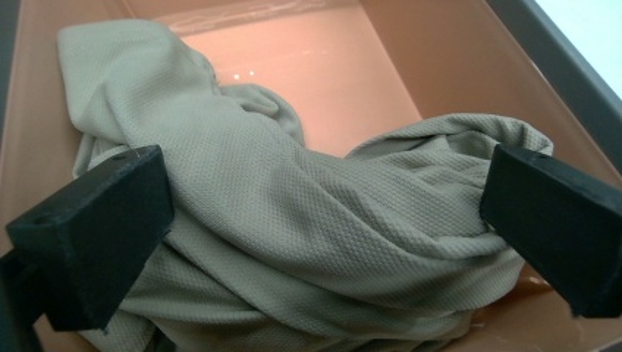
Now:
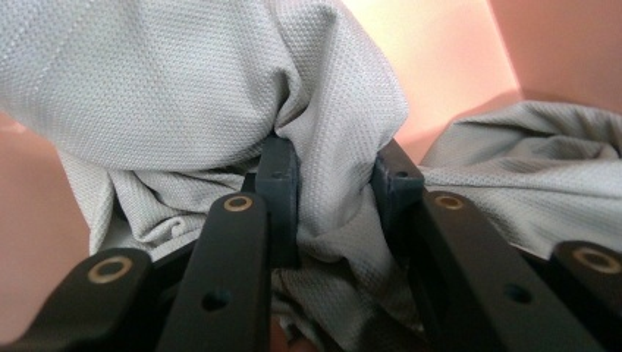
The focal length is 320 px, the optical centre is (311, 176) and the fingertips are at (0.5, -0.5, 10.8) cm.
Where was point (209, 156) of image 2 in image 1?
[233, 164]
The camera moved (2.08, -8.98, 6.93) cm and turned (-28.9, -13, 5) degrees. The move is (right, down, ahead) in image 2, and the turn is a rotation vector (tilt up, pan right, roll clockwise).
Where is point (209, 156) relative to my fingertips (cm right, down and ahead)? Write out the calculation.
In image 1: (233, 164)
Lens distortion: small
Without the rotation = (233, 164) rotated by (28.9, 13, -5) degrees = (294, -9)
Disparity in y = -9 - 156 = -165 px
Pixels from centre = -9 - 176 = -185 px
Depth = (focal length × move down - pixels from centre × move ahead) / disparity = (320 × (-8.98) - (-185) × 6.93) / (-165) = (-2873.6 - (-1282.05)) / (-165) = -1591.55 / (-165) = 9.6 cm
Right of the camera = (x - centre x) × depth / focal length = (209 - 311) × 9.6 / 320 = -3.1 cm
Down from the camera = (y - centre y) × depth / focal length = (156 - 176) × 9.6 / 320 = -0.6 cm
From the fingertips = (right, down, depth) - fingertips = (-3.1, -0.6, 9.6) - (0.5, -0.5, 10.8) = (-3.6, -0.1, -1.2) cm
Would the fingertips close on that exact spot? maybe
